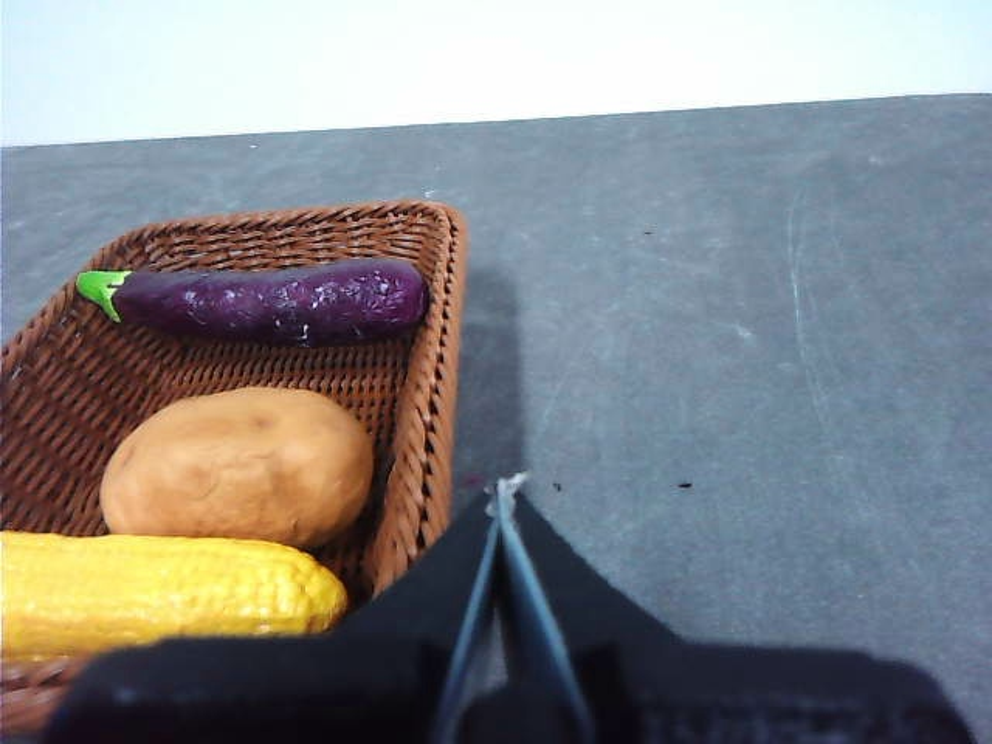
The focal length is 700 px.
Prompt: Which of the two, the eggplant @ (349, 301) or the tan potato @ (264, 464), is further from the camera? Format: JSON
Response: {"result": "eggplant"}

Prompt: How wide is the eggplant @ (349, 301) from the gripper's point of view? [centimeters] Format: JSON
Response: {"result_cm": 3.2}

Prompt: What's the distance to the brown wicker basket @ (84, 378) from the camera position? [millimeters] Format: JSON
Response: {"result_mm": 311}

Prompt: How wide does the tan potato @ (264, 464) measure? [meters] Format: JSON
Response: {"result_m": 0.053}

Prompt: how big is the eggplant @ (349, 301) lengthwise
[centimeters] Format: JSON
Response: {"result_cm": 14.8}

